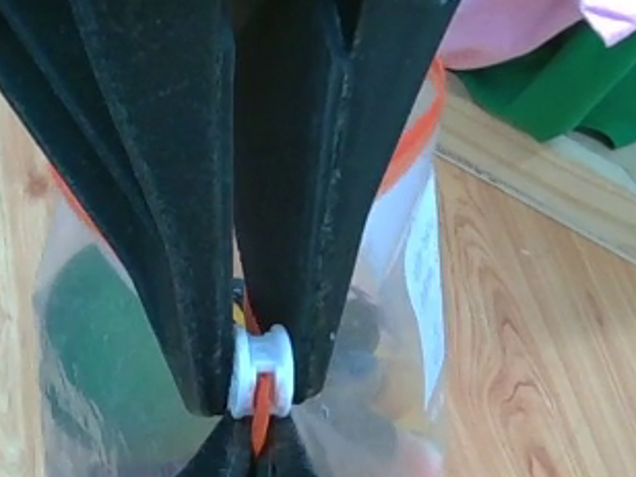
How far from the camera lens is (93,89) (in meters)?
0.119

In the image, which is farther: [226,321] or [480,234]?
[480,234]

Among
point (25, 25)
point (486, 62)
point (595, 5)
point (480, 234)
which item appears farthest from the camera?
point (480, 234)

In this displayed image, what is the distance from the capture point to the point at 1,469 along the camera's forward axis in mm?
361

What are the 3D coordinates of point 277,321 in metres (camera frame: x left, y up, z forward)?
(0.007, -0.014, 0.136)

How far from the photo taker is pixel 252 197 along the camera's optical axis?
0.133 m

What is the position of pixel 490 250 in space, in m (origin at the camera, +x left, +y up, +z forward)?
(-0.109, -0.009, 0.515)

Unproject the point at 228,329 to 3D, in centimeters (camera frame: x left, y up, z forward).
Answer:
(1.4, -1.4, 12.5)

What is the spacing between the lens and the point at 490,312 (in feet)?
1.604

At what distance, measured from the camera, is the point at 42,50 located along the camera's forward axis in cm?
12.0

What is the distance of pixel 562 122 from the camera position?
18.55 inches

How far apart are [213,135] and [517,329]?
414 mm

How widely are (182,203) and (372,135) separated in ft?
0.093

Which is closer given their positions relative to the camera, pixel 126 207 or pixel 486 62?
pixel 126 207

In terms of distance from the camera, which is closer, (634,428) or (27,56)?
(27,56)

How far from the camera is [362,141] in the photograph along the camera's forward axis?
11.5 centimetres

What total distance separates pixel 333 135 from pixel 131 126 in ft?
0.093

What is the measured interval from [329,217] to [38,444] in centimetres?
30.5

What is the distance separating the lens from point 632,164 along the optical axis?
1.917 ft

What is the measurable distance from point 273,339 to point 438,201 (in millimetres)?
402

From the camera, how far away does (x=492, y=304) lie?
19.38 inches

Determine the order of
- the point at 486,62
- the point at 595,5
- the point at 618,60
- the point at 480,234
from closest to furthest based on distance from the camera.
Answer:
1. the point at 595,5
2. the point at 618,60
3. the point at 486,62
4. the point at 480,234

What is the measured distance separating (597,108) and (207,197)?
50.5cm
